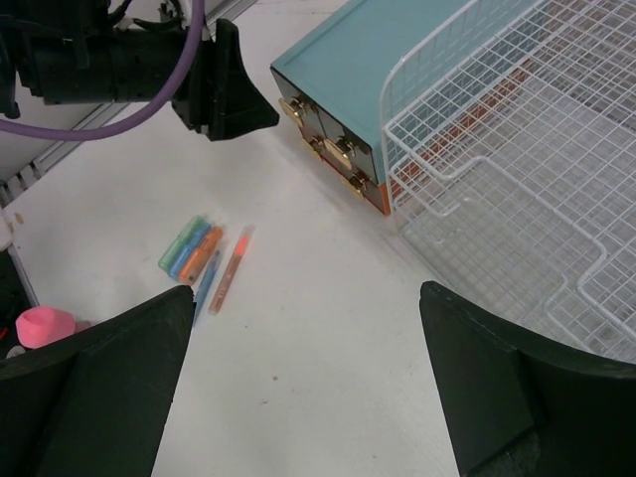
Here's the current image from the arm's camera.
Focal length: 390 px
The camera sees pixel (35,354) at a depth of 8 centimetres.
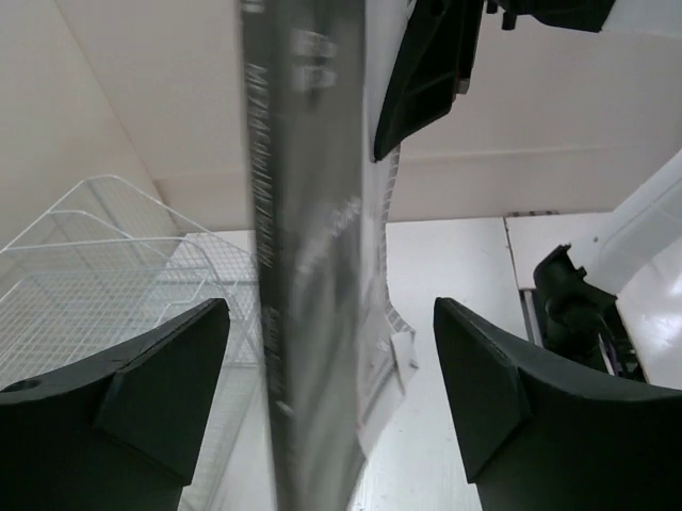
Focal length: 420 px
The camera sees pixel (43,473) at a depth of 6 centimetres.
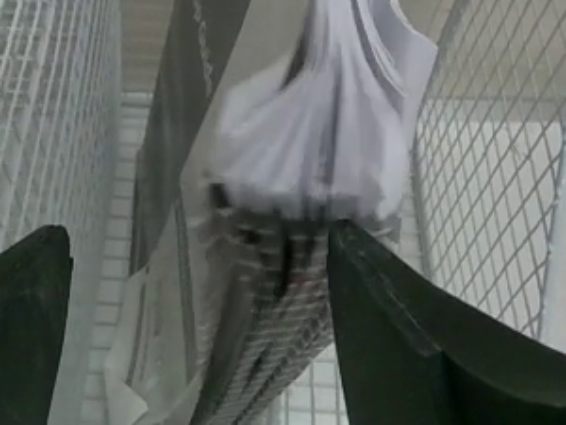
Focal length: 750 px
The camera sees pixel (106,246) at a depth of 40 centimetres.
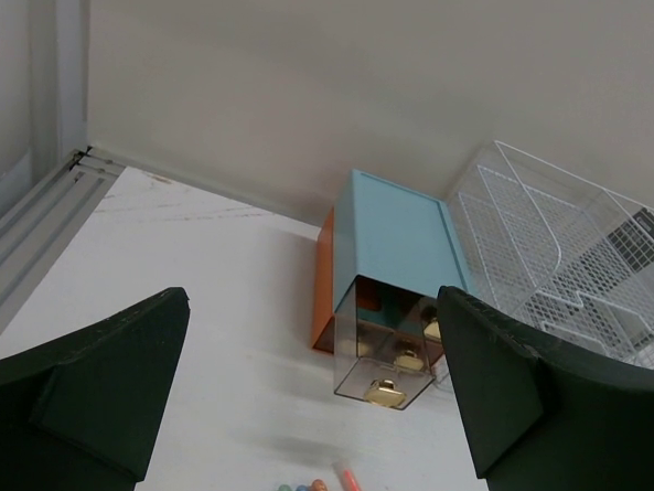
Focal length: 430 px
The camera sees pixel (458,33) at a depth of 58 centimetres.
